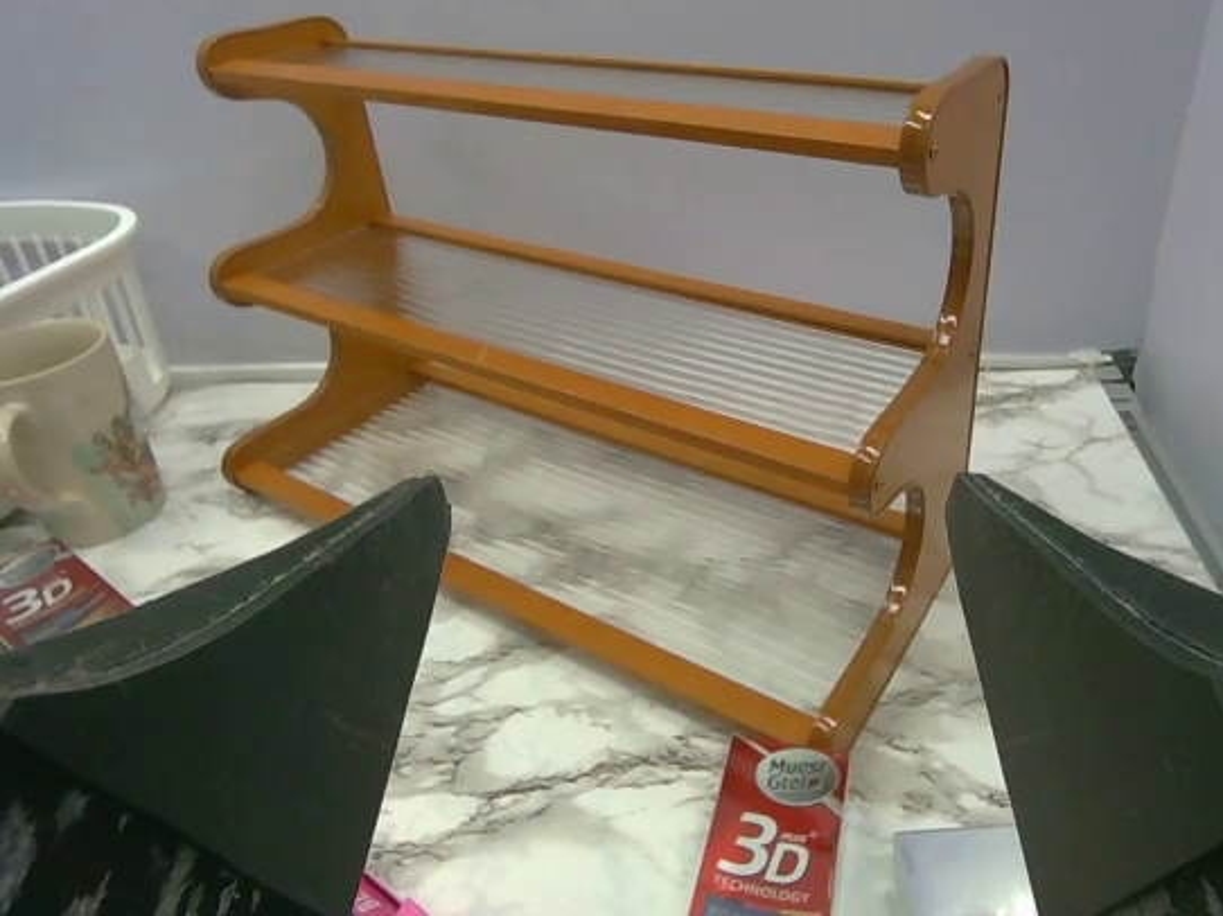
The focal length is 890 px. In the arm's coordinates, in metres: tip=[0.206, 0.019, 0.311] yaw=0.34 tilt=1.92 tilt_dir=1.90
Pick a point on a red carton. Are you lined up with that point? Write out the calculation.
Red carton: at (770, 860)
Spot straight below the gripper: below the image
Error right in the image ≈ 0.010 m
Error up in the image ≈ 0.096 m
Image right, in the arm's axes = (cos(yaw), sin(yaw)) = (cos(0.34), sin(0.34)) = (0.943, 0.333)
Image up, in the arm's axes = (-sin(yaw), cos(yaw)) = (-0.333, 0.943)
Move = error right · image right + error up · image up = 0.010 · (0.943, 0.333) + 0.096 · (-0.333, 0.943) = (-0.023, 0.094) m
Target = tip + move = (0.206, 0.019) + (-0.023, 0.094) = (0.183, 0.113) m
Length of the move = √((-0.023)² + 0.094²) = 0.097 m
Lined up (within 0.02 m)? 0.097 ≥ 0.02, so no
